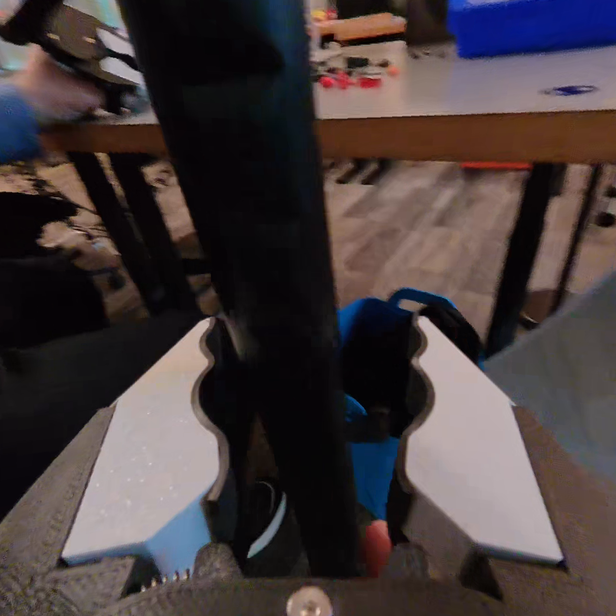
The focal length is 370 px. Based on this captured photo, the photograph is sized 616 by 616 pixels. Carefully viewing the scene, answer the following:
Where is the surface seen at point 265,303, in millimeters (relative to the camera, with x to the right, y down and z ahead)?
(-11, 0, 95)

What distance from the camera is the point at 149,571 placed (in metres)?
0.06

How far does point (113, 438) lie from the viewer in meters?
0.08

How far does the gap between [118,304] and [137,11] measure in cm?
178.5

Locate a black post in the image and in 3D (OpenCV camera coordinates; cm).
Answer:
(235,149), at (-1.4, -2.9, 7.6)

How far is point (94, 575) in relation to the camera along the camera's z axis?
5.2 cm

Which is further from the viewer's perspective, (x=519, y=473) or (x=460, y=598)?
(x=519, y=473)

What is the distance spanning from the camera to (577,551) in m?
0.06

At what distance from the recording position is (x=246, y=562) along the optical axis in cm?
64.1

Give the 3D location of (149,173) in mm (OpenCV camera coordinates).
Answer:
(-1266, -1041, 3169)

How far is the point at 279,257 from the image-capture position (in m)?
0.09

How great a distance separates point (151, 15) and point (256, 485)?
860 millimetres

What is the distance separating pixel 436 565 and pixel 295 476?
0.09 meters

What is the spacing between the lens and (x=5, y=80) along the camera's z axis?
492 millimetres

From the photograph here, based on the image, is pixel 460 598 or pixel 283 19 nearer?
pixel 460 598

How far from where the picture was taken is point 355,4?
327.6 centimetres

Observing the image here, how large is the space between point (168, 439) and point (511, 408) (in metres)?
0.08
